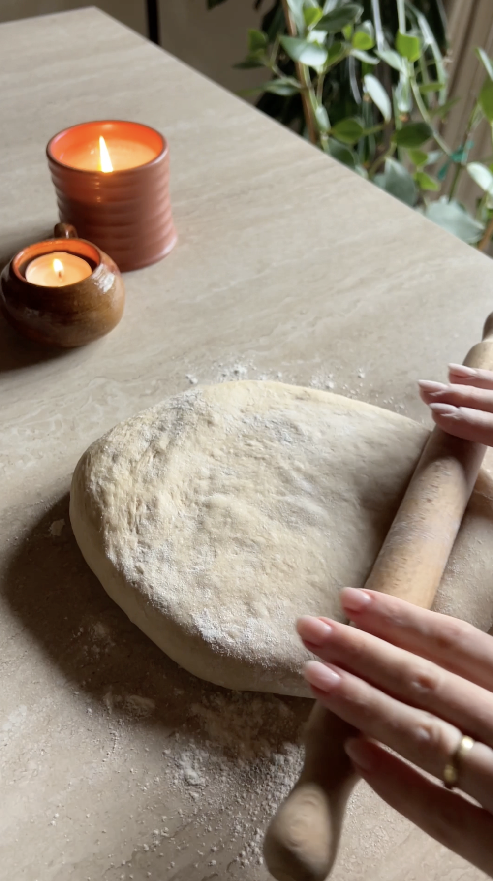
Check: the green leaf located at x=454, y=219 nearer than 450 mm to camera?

No

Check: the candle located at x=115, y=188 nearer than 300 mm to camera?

No

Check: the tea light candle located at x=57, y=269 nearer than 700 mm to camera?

Yes

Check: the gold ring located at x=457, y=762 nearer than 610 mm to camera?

Yes

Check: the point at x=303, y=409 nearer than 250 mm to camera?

No

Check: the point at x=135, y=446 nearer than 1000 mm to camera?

Yes

